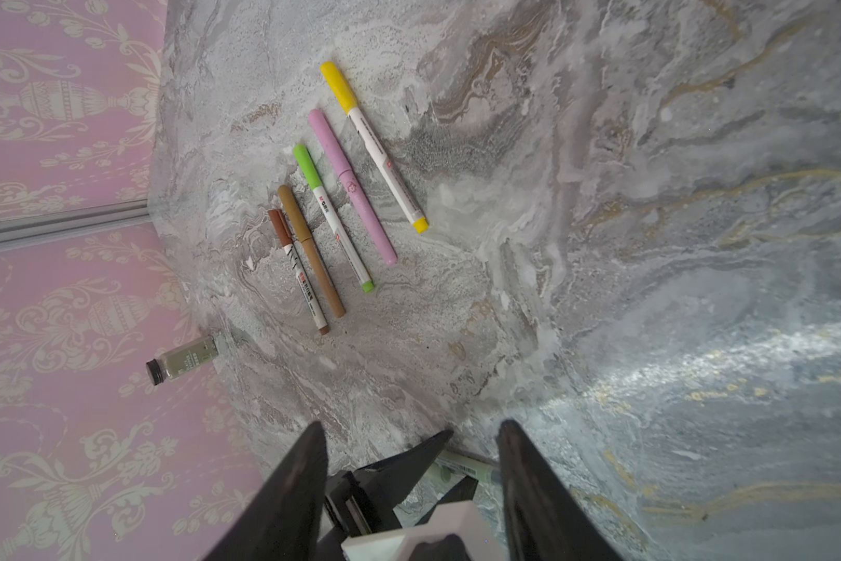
which vertical way in the frame should the gripper move to stay clear of the pink pen at <319, 122>?
Answer:
down
is the robot's hand on the left or right of the pink pen at <319, 122> in this shot?
Answer:
right
Suppose the gripper extends 12 cm forward. Do the fingertips end up short of the point level with the pale green pen cap at <301, 155>?
Answer:
yes
